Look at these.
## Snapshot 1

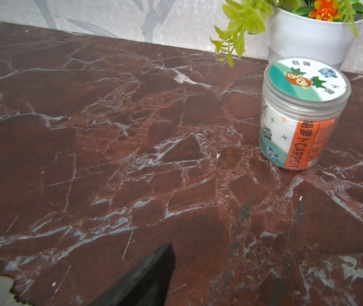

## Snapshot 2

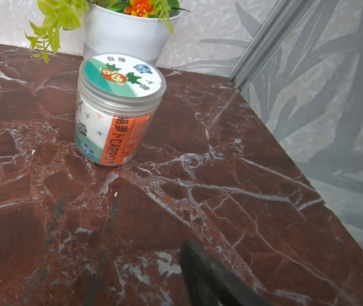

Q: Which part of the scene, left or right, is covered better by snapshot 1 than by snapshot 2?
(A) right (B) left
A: B
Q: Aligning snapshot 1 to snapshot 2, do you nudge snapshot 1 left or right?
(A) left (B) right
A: A
